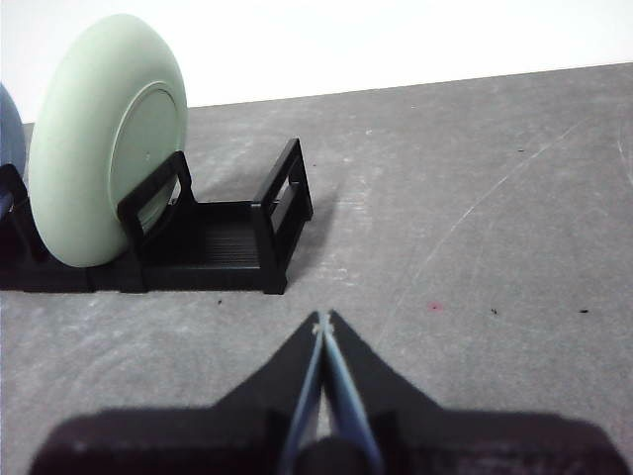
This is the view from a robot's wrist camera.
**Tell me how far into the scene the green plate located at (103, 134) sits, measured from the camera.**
The depth of the green plate located at (103, 134) is 0.290 m.

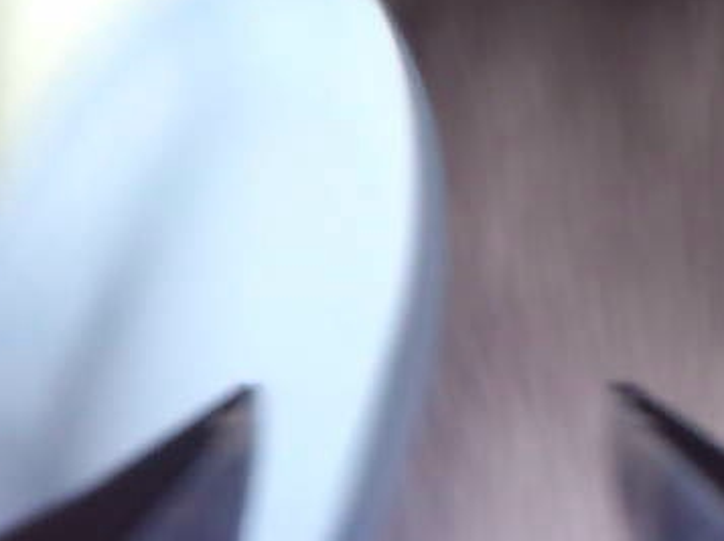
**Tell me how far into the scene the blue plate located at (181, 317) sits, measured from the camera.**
The depth of the blue plate located at (181, 317) is 0.258 m.

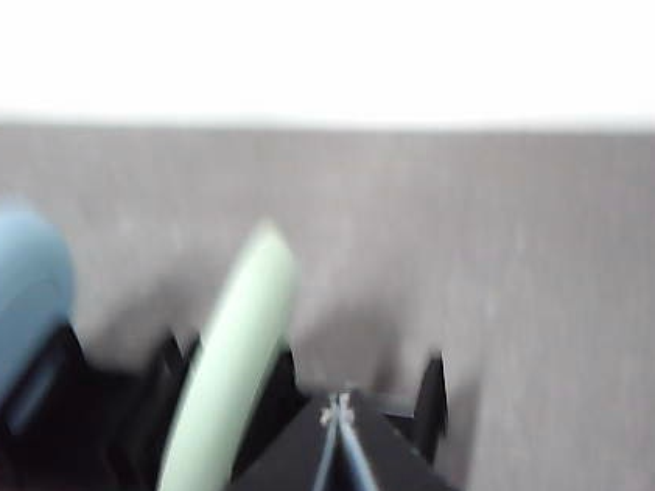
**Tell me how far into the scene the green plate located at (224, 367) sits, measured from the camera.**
The depth of the green plate located at (224, 367) is 0.363 m.

